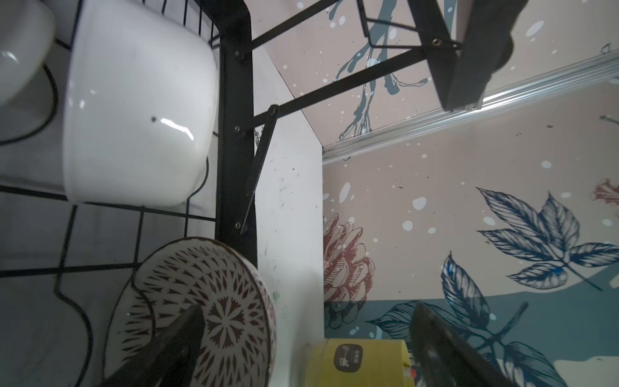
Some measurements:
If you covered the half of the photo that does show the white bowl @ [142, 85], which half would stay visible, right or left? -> right
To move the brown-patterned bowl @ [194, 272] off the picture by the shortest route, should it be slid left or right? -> left
